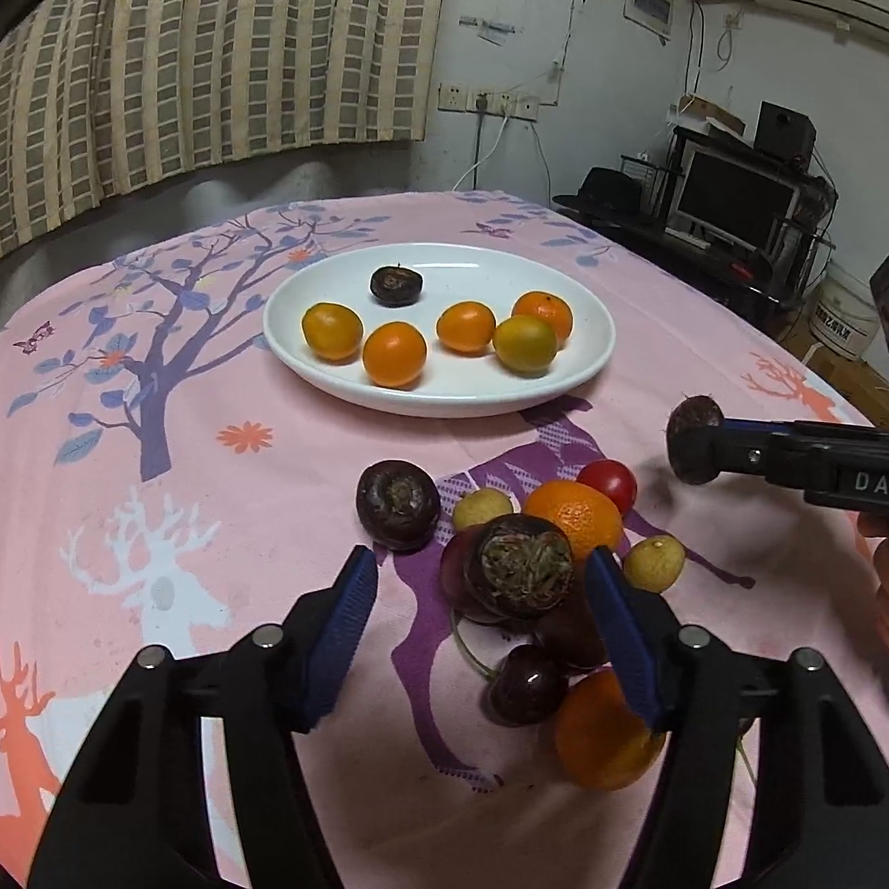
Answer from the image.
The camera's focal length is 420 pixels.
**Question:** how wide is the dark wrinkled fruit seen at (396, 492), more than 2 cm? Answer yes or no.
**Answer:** Yes.

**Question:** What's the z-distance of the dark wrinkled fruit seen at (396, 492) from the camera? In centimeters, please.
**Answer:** ~17.3 cm.

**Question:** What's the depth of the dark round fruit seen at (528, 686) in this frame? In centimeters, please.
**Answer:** ~12.3 cm.

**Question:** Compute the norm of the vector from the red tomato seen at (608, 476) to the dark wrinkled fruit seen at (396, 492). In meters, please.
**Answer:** ~0.097 m.

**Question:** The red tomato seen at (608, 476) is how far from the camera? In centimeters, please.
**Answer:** ~19.1 cm.

